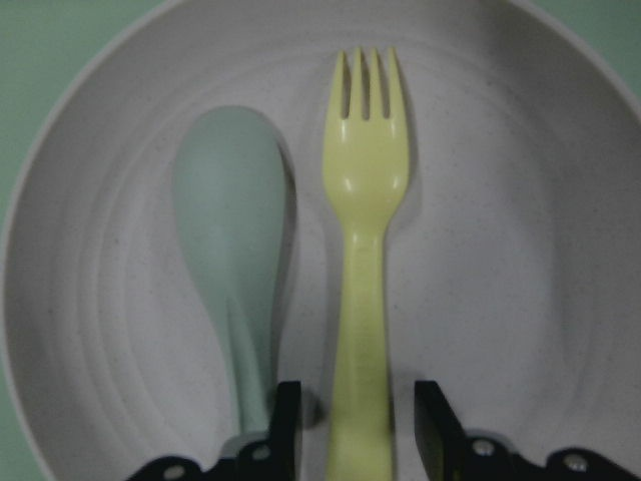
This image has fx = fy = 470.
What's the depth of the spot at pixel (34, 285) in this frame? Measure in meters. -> 0.149
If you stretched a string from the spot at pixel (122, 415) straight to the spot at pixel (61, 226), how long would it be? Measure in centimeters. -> 6.7
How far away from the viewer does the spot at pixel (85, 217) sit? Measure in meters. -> 0.154
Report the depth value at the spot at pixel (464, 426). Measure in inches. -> 6.1
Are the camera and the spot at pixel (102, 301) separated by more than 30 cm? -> no
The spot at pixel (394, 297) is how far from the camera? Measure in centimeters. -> 15.5
